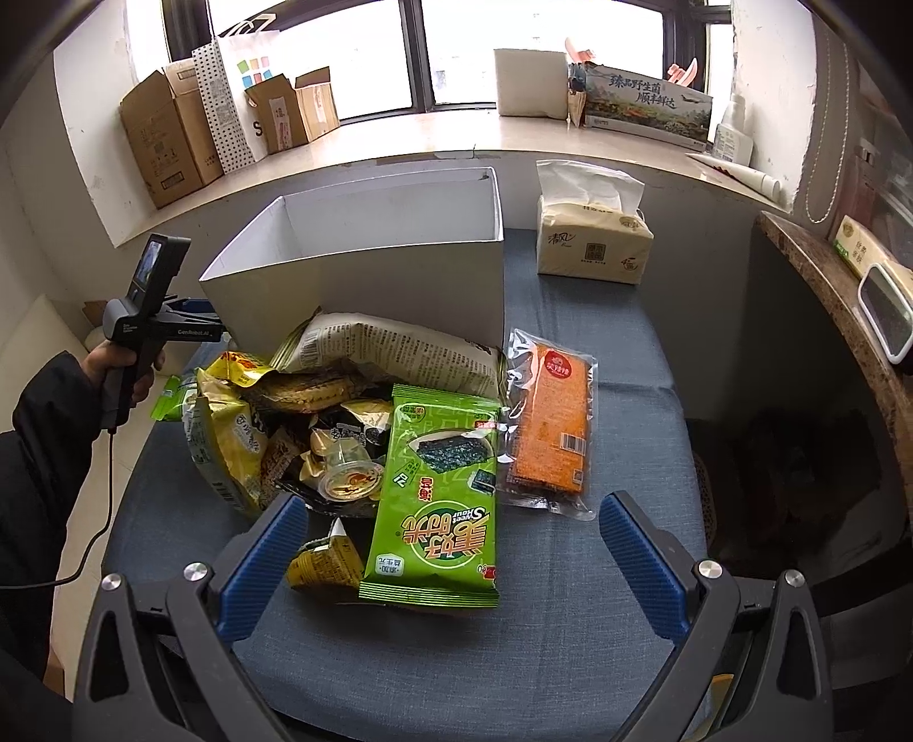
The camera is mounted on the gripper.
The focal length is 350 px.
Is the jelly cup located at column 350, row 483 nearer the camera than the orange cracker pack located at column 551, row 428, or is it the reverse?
jelly cup

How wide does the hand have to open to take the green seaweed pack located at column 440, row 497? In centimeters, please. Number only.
7.0

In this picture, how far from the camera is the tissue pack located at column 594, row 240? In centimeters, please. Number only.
34.6

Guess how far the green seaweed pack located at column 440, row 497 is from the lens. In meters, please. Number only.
0.208

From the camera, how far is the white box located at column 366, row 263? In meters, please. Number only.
0.255

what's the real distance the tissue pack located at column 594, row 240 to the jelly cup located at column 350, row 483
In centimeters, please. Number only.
35.0

